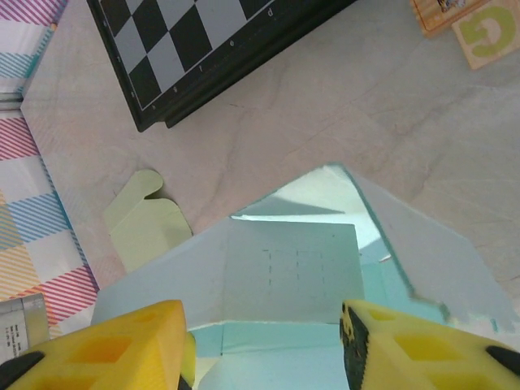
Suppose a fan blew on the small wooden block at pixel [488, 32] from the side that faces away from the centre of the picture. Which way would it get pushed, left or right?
left
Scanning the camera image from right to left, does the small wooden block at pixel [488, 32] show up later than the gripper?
no
